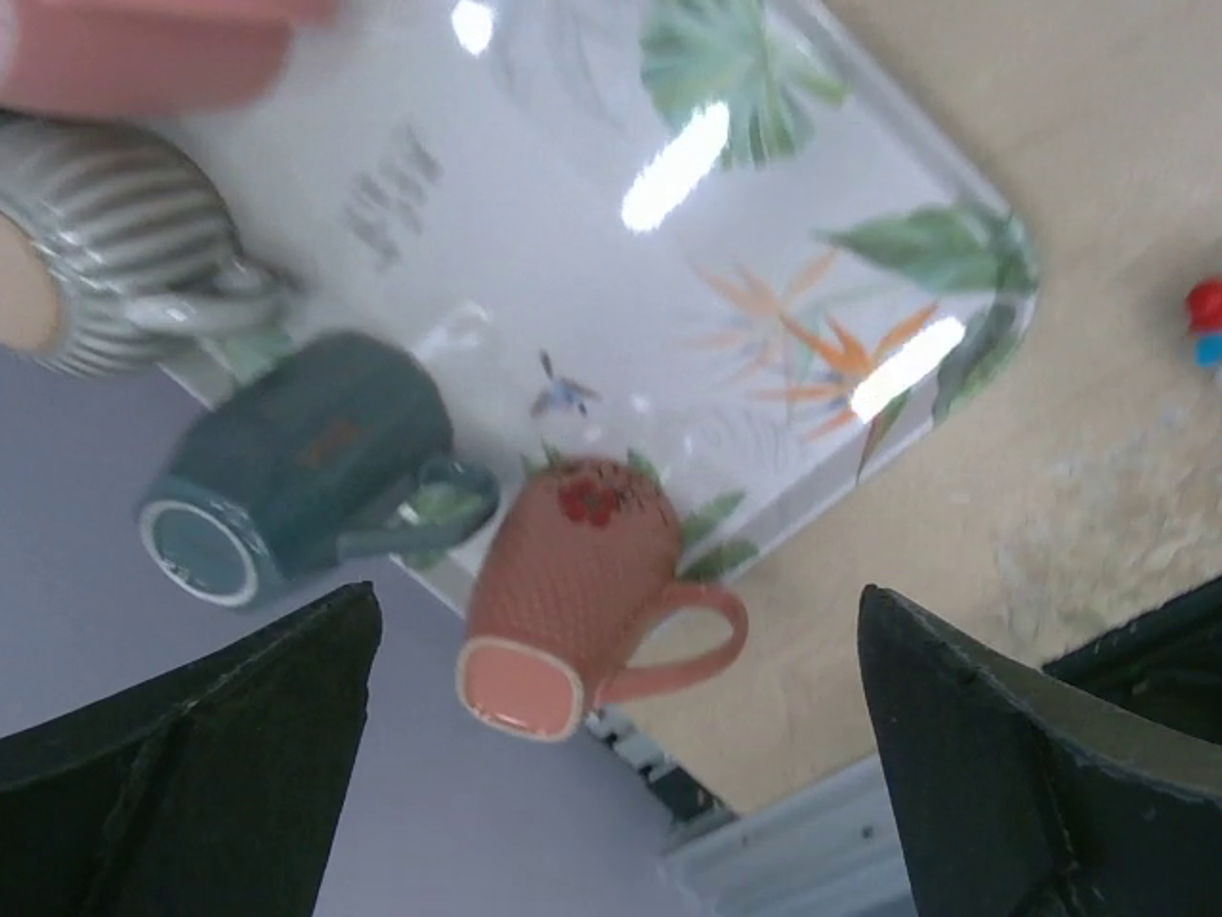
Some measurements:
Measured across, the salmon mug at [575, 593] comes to 117 millimeters.
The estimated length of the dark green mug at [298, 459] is 126 millimeters.
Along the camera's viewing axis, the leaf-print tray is 288 millimeters out.
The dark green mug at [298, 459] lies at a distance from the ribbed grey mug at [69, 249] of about 110 millimeters.
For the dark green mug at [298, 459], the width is 78 millimeters.
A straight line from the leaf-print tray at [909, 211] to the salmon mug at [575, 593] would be 184 millimeters long.
